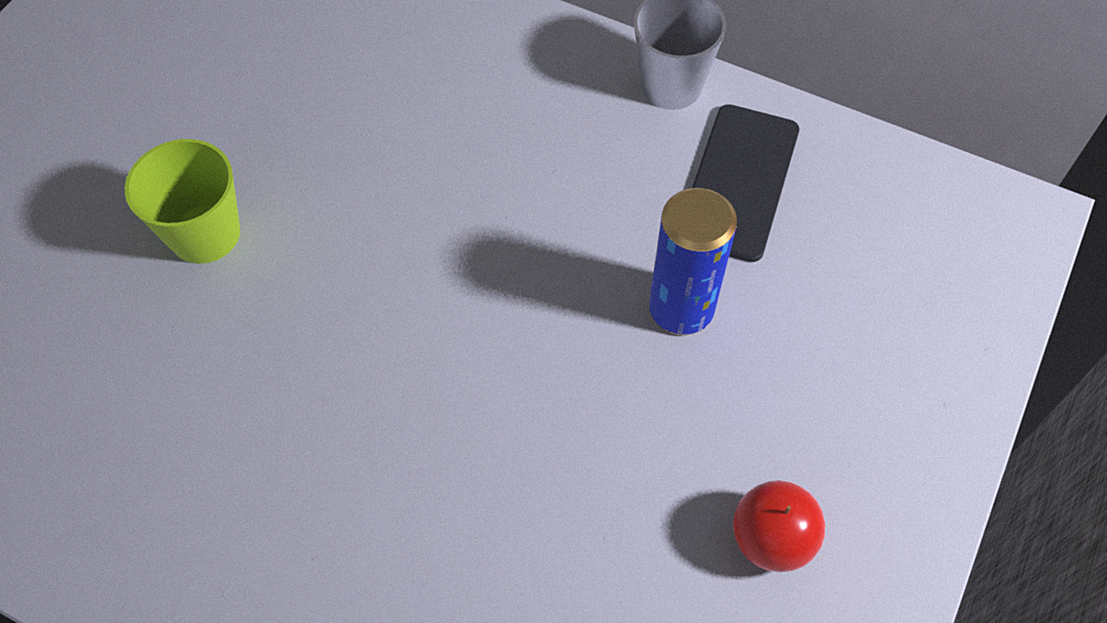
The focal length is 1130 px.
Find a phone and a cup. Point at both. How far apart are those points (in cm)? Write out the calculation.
Phone: at (748, 171), depth ≈ 96.5 cm
Cup: at (681, 38), depth ≈ 100.6 cm
Offset in the image plane ≈ 13.5 cm
Depth offset = 100.6 − 96.5 = 4.1 cm
Straight-line distance = √(offset in the image plane² + depth offset²) = √(13.5² + 4.1²) = 14.1 cm
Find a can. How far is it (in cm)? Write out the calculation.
Location: (691, 260)
Edge pixels: (657, 253), (725, 270)
Size in pixels = √((725 − 657)² + (270 − 253)²) = 70 px
Real size ≈ 5.0 cm
Distance from the camera = focal length × real size ÷ size in pixels = 1130 × 5.0 ÷ 70 = 80.7 cm
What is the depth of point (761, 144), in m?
0.98
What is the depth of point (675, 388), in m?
0.88
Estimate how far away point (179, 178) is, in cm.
92.6
